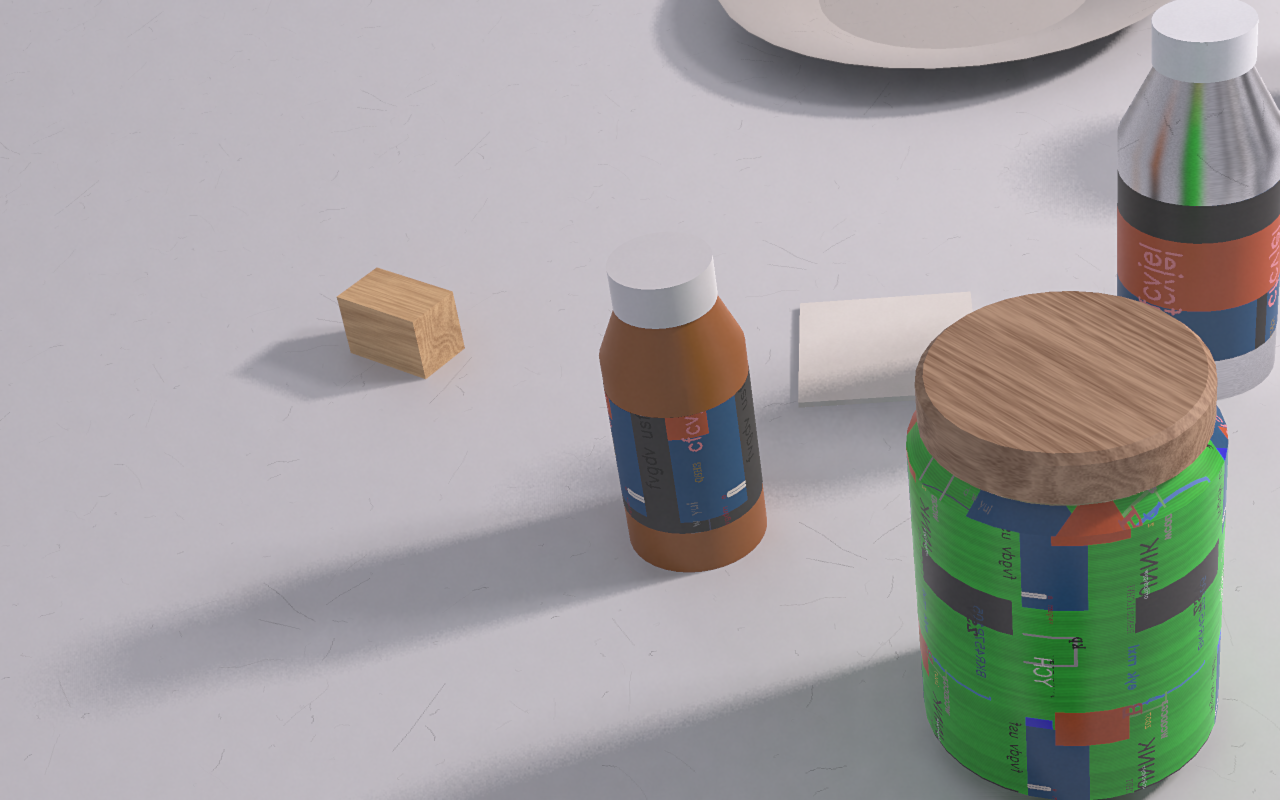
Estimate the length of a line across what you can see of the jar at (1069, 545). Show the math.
Physical span ≈ 7.4 cm
Edge pixels: (913, 545), (1224, 545)
Apparent span = 1224 − 913 = 311 px
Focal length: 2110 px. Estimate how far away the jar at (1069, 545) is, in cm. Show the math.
Distance = focal length × physical span ÷ apparent span = 2110 × 7.4 ÷ 311 = 50.2 cm
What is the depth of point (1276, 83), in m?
0.82
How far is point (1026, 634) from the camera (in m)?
0.50
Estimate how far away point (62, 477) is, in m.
0.71
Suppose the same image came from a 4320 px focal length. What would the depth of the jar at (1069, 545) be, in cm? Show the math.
Distance = focal length × physical span ÷ apparent span = 4320 × 7.4 ÷ 311 = 102.8 cm
